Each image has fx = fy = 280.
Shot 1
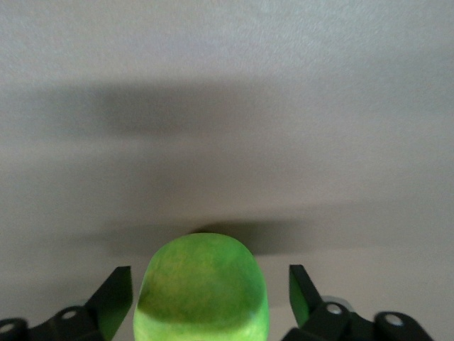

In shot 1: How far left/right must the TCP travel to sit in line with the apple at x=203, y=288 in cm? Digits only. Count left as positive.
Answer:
0.2
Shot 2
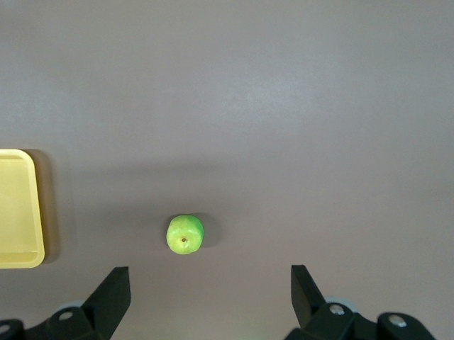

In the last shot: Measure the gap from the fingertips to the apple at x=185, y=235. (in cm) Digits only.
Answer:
40.5
